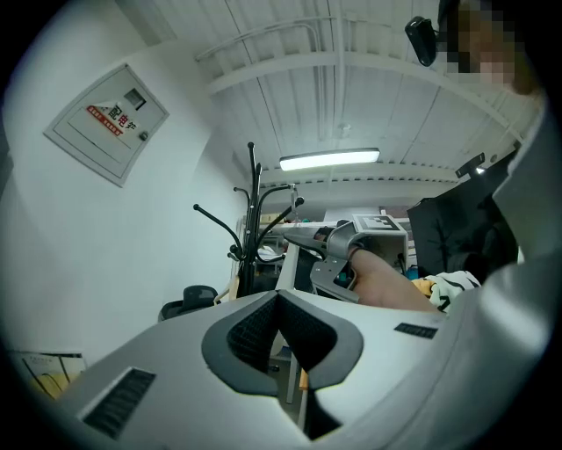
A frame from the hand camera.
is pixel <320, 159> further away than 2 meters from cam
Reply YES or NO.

NO

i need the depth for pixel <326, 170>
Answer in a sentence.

It's 2.18 meters away.

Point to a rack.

<252, 220>

